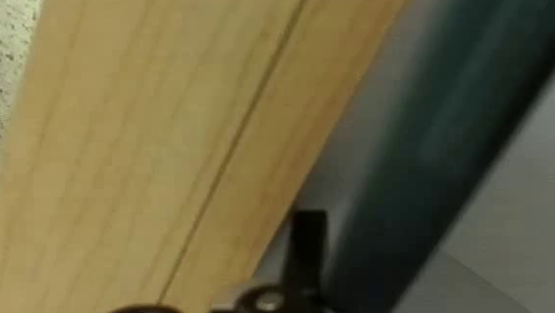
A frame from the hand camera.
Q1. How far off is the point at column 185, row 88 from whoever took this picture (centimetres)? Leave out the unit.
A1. 14.9

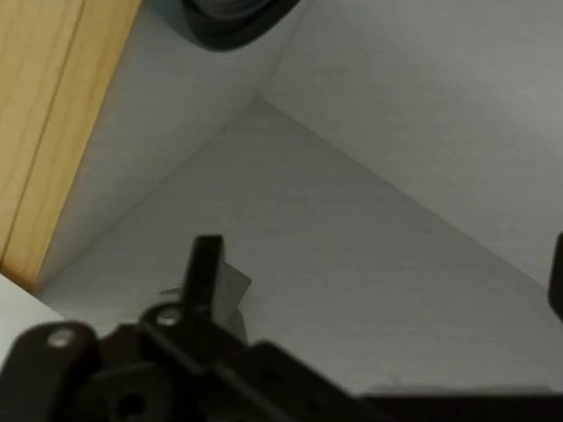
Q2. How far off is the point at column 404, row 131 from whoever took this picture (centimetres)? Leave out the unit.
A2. 43.7

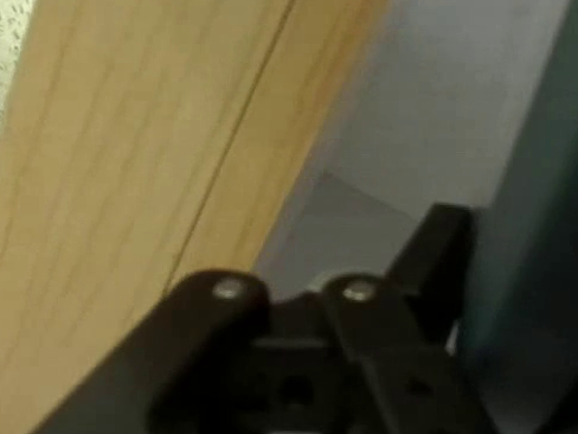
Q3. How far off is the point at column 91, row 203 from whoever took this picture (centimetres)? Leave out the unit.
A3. 20.4

